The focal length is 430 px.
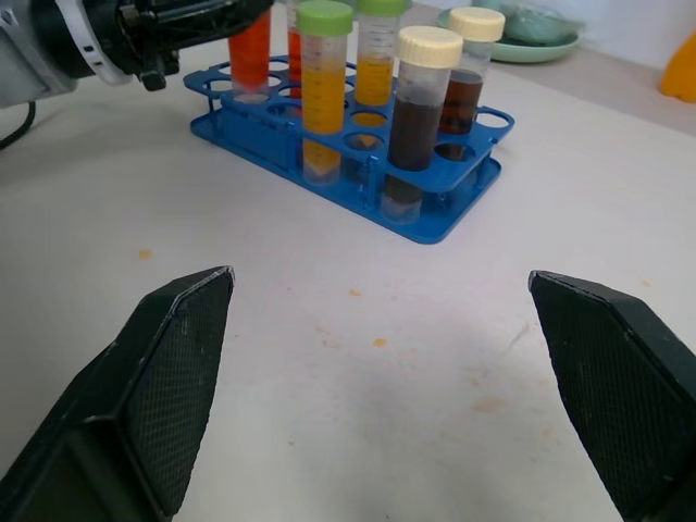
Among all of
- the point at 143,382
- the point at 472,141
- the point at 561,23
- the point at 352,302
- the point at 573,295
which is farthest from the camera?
the point at 561,23

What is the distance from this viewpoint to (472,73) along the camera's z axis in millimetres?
277

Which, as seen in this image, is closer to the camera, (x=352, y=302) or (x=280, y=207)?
(x=352, y=302)

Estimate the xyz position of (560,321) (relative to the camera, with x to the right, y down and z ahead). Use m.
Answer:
(0.046, 0.013, 0.089)

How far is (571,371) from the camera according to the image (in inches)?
3.32

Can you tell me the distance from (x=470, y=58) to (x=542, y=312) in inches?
8.83

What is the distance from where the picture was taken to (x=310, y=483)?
0.170m

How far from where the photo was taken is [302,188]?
32.0cm

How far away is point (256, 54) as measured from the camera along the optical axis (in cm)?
31.1

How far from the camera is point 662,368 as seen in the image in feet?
0.205

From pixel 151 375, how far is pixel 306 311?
172 millimetres

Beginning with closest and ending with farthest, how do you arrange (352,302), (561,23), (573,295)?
(573,295) → (352,302) → (561,23)

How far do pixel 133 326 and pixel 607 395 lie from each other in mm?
80

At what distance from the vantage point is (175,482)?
0.226ft

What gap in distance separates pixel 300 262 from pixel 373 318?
0.059 metres

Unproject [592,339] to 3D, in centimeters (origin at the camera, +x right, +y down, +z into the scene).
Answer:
(4.6, 1.5, 7.8)

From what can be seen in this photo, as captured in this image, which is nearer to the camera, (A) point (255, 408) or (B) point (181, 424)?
(B) point (181, 424)

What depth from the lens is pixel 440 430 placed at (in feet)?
0.621

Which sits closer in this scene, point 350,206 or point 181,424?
point 181,424

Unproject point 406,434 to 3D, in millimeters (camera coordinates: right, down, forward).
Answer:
(28, 76, 187)

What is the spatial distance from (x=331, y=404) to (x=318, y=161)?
174mm

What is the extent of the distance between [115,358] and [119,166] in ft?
1.007

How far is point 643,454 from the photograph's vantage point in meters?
0.065
